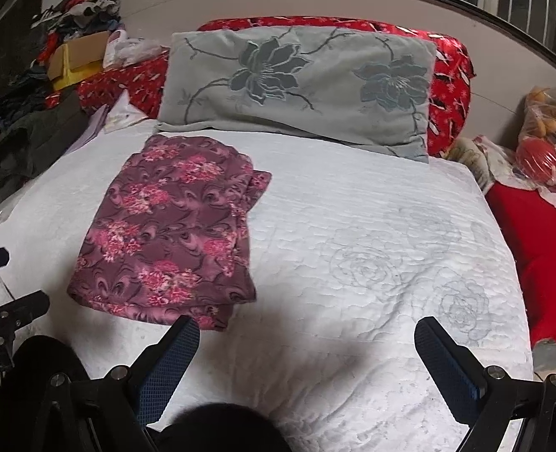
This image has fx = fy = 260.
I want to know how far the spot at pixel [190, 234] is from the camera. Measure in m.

around 0.257 metres

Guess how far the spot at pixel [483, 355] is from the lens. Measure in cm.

around 17.9 centimetres

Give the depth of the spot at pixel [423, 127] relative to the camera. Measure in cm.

around 45.6 centimetres

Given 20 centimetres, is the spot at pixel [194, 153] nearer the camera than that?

no

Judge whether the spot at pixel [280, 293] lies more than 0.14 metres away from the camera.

yes

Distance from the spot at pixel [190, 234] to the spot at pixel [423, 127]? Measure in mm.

around 495 millimetres

